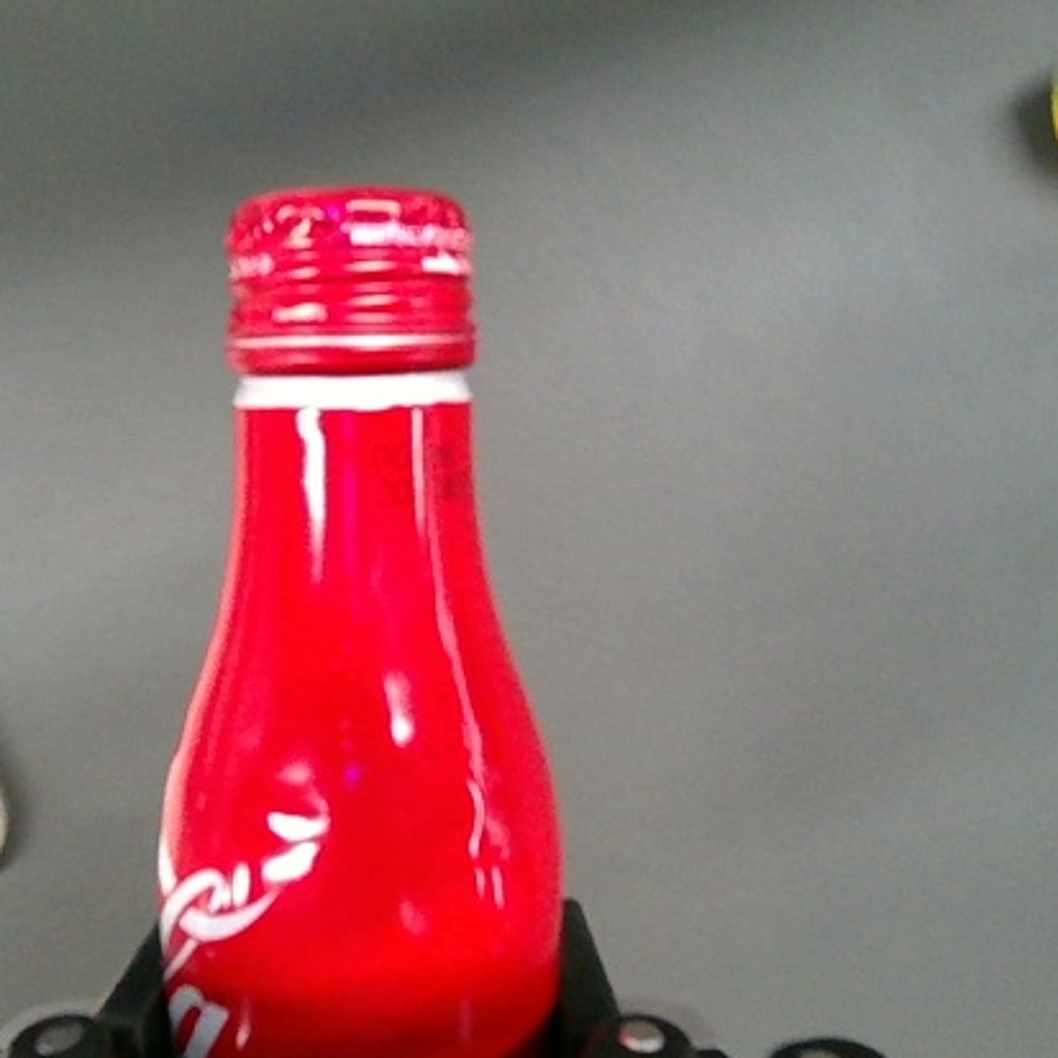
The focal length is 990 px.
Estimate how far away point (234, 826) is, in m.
0.108
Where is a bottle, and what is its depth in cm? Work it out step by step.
Pixel: (357, 856)
Endpoints: (190, 705), (526, 705)
Apparent span = 526 - 190 = 336 px
True span ~ 3.9 cm
Depth = focal length * true span / apparent span = 990 * 3.9 / 336 = 11.5 cm
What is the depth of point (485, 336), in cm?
37.7
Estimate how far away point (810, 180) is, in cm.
37.5
